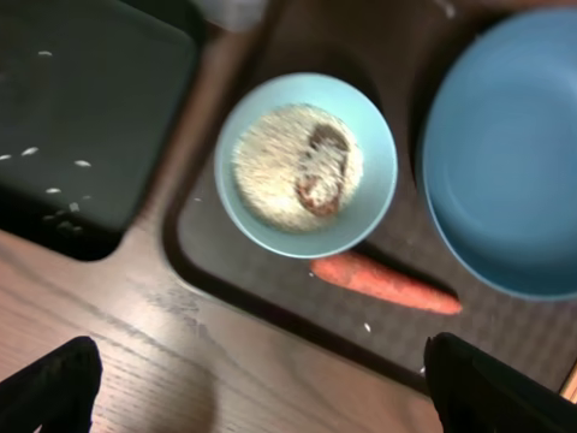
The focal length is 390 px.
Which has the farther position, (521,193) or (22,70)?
(521,193)

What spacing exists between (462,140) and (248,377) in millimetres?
257

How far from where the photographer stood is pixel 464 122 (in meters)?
0.317

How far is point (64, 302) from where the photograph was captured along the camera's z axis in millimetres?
288

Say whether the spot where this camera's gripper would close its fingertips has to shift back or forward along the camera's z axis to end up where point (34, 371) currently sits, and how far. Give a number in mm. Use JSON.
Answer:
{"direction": "back", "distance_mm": 25}

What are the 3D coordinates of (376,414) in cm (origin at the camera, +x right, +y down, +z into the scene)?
(7.5, 16.9, 33.8)

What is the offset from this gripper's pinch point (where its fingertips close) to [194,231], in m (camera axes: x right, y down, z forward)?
(-0.066, -0.022, 0.202)

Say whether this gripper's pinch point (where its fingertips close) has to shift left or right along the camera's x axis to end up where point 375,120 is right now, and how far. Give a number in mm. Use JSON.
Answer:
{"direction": "right", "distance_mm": 66}

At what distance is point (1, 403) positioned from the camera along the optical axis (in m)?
0.059

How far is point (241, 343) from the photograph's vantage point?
313 millimetres

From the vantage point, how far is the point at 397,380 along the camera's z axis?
0.334 meters

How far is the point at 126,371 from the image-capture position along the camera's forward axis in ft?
0.985

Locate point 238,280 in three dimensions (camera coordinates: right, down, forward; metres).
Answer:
(-0.040, 0.051, 0.306)

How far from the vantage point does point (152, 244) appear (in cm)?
29.4

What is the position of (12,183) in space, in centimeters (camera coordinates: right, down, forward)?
(-20.3, -2.4, 27.3)

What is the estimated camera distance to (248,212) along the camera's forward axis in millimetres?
282

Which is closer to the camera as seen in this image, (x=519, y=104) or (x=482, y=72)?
(x=482, y=72)

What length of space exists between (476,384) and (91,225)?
27.8 cm

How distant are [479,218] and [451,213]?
2.5 centimetres

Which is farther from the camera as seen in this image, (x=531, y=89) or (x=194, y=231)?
(x=531, y=89)

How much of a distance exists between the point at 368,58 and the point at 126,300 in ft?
0.870

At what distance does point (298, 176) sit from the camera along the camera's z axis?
282mm

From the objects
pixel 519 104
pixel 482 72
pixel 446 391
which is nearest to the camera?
pixel 446 391

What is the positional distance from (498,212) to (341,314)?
0.155 m

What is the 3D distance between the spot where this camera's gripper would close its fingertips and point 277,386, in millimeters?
250

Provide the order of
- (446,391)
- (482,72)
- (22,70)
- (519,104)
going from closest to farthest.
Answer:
(446,391) → (22,70) → (482,72) → (519,104)

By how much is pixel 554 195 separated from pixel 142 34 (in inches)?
13.89
